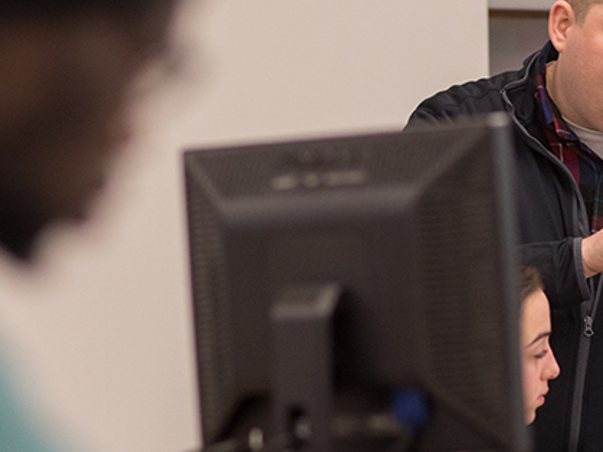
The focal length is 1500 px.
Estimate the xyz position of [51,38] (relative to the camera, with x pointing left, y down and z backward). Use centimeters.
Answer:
(14, -11, -87)

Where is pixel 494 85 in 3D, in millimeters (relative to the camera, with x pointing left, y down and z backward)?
(-366, -267, -2838)

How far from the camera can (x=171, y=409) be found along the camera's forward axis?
121 inches

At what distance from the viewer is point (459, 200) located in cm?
142

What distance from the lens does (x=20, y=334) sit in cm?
310

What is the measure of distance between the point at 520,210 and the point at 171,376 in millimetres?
829

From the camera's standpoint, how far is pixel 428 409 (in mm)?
1459

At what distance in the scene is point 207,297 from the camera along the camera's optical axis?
162 cm

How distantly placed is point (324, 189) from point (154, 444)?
1669 mm

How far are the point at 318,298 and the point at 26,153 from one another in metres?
0.61

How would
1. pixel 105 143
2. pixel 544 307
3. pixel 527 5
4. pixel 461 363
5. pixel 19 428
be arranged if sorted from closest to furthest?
pixel 19 428 < pixel 105 143 < pixel 461 363 < pixel 544 307 < pixel 527 5

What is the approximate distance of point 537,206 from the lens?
2695mm

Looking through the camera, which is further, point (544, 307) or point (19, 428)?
point (544, 307)

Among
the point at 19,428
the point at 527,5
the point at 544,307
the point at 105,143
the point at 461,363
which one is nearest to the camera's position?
the point at 19,428

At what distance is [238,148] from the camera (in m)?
1.62

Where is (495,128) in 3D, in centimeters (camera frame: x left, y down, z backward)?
(-18, -9, -142)

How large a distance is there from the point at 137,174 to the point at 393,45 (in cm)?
59

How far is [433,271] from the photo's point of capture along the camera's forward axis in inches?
55.9

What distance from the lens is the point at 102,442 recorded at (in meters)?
3.08

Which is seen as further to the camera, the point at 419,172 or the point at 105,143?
the point at 419,172

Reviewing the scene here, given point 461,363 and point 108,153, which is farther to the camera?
point 461,363

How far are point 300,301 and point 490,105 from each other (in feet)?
4.44

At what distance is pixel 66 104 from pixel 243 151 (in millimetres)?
743
